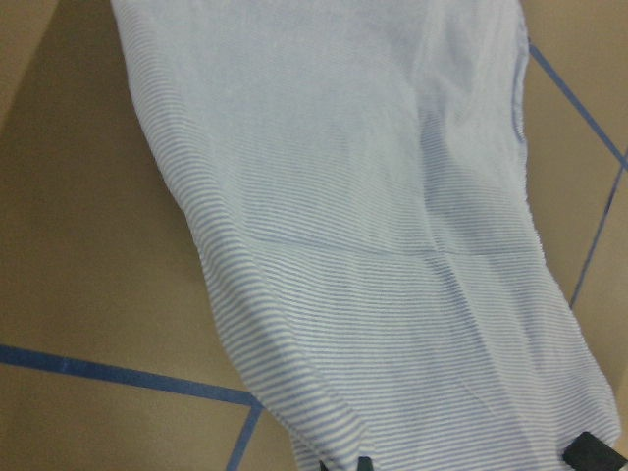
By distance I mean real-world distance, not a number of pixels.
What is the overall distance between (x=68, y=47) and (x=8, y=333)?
0.15 meters

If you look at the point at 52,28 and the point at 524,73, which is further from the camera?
the point at 524,73

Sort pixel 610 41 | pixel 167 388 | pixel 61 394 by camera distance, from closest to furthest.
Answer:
pixel 61 394, pixel 167 388, pixel 610 41

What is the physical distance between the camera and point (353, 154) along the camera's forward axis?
30.1 cm

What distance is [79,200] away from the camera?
0.25 metres

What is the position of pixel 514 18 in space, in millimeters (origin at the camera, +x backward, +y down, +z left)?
(-387, -187, -170)

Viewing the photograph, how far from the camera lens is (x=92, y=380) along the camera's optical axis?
268 mm

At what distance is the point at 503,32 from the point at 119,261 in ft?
1.14

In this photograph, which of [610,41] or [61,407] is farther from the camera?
[610,41]

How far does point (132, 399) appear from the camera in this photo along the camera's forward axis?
0.28 metres

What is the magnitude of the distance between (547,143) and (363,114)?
0.899 feet

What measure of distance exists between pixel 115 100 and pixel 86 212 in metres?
0.06

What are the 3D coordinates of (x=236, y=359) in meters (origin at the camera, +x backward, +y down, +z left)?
(-0.181, 0.048, 0.031)

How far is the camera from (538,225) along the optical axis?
49.4 cm

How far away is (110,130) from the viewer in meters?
0.25

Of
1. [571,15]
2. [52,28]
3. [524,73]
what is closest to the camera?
[52,28]

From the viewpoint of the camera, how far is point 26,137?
0.23 meters

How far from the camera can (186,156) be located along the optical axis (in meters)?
0.20

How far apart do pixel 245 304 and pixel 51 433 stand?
0.17 m

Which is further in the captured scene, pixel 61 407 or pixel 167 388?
pixel 167 388

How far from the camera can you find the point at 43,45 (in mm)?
231

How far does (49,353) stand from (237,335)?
0.14 metres

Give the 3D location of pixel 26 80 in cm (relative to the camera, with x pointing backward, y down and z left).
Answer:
(-22.9, -8.0, 14.5)
